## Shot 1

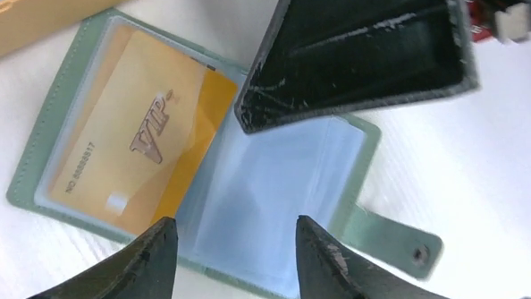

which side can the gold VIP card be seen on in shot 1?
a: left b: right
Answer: a
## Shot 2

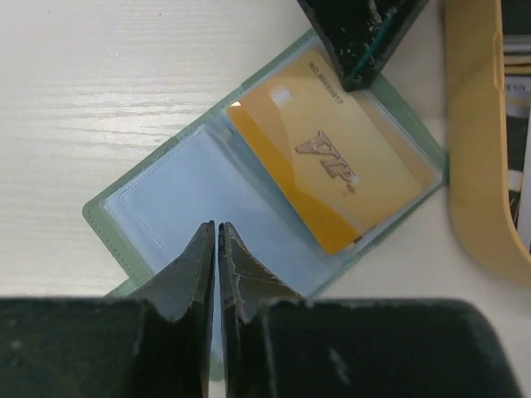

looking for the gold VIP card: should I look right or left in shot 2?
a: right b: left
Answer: a
